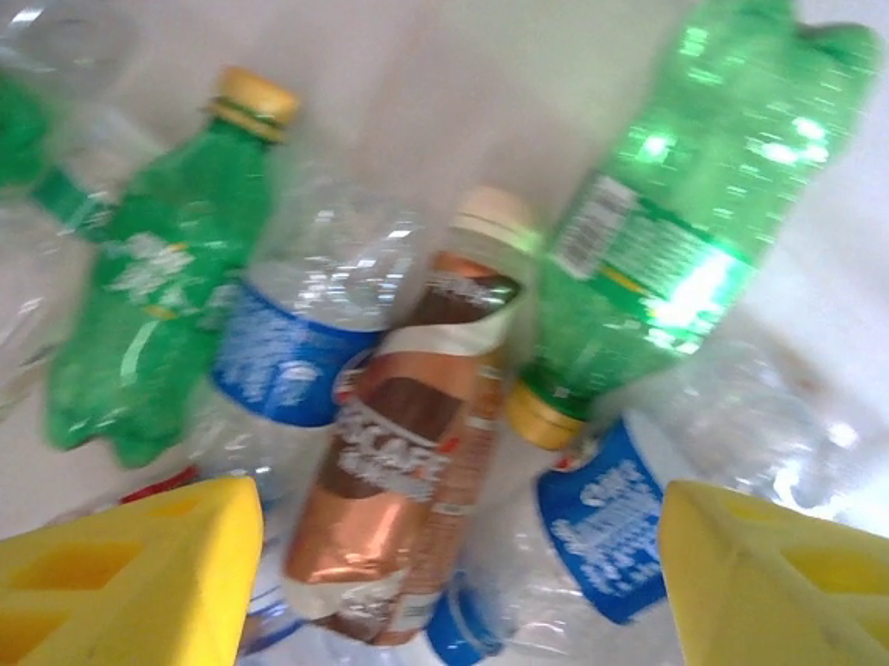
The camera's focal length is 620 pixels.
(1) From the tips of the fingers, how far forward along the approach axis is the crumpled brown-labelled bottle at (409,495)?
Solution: Projected onto the approach axis, the distance from the fingertips to the crumpled brown-labelled bottle at (409,495) comes to 8.1 centimetres.
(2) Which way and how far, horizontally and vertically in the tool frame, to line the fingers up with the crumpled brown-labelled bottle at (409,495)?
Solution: Aligning the claw with the crumpled brown-labelled bottle at (409,495) in the gripper's frame takes 1.6 centimetres to the left and 7.8 centimetres down.
